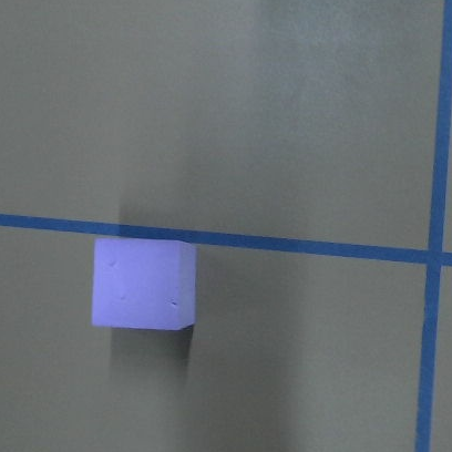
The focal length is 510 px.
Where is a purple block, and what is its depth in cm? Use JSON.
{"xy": [144, 276], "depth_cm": 38.7}
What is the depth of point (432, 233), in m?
0.424
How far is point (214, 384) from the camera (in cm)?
44.2
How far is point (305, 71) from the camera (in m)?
0.444
